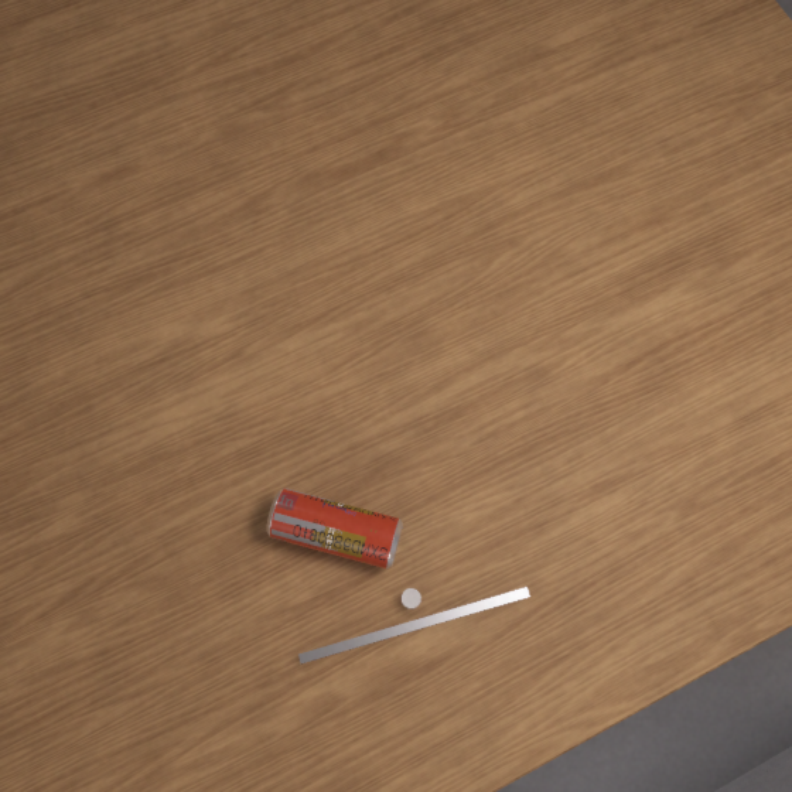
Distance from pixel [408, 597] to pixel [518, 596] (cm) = 11.4
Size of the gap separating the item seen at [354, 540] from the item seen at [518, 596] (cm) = 5.7
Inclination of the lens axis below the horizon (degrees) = 72
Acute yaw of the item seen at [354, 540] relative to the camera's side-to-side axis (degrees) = 15
